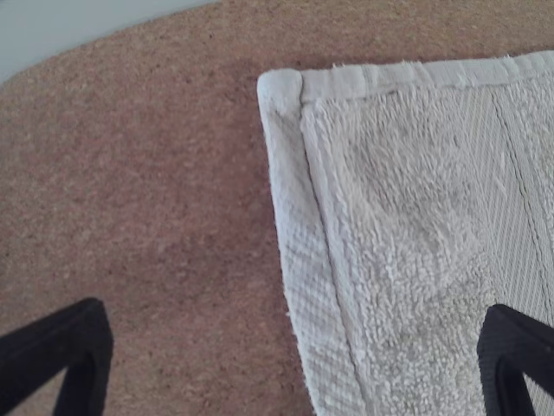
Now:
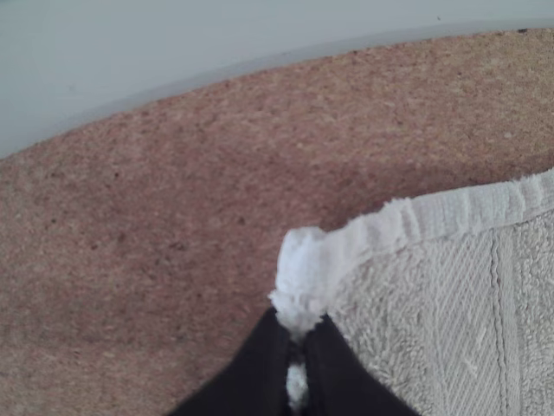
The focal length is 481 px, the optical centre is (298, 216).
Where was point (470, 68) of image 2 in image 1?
out of view
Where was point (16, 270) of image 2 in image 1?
[117, 107]
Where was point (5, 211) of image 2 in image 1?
[115, 66]
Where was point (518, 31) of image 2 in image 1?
out of view
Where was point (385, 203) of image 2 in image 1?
[397, 64]
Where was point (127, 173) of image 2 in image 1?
[218, 39]
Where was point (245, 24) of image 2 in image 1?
out of view
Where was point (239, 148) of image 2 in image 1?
[296, 25]
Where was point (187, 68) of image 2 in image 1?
out of view
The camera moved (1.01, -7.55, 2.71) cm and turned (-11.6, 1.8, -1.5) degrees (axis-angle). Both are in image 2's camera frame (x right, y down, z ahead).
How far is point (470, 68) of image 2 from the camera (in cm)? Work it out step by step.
Same point in image 1: out of view, so can't triangulate
Depth ~ 10.8 cm
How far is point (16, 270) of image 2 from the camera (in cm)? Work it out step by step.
Same point in image 1: (117, 107)
Lens distortion: too large to triangulate
Depth ~ 9.7 cm
